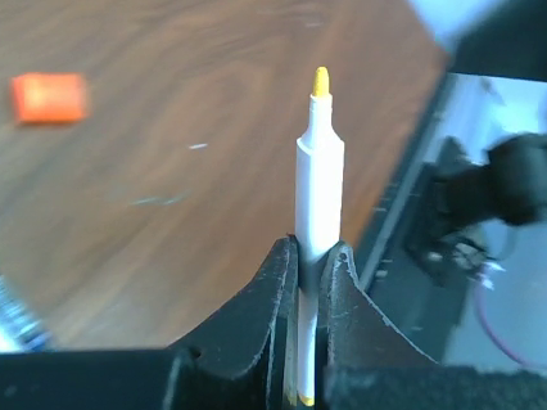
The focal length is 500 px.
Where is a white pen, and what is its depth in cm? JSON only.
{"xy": [320, 154], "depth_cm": 13.1}
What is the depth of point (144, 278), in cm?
30.2
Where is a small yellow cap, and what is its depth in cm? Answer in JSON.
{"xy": [322, 86], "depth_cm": 13.0}
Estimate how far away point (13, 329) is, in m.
0.24
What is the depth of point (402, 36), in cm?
64.5
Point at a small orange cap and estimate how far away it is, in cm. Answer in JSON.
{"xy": [45, 99], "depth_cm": 27.6}
